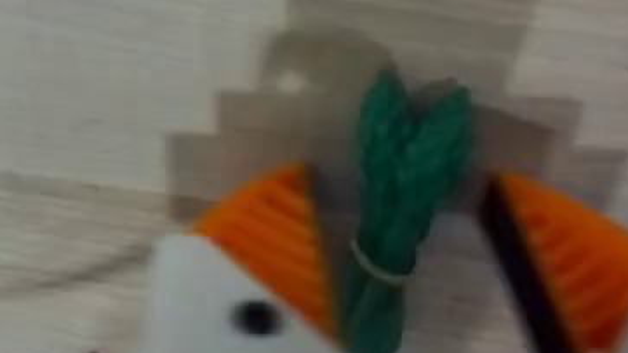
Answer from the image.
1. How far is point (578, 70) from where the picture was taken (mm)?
approximately 188 mm
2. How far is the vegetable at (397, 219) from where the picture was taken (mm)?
approximately 189 mm
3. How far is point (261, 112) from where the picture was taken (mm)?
approximately 184 mm
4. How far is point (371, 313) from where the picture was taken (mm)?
approximately 211 mm
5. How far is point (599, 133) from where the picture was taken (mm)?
approximately 200 mm
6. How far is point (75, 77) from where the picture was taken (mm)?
approximately 173 mm
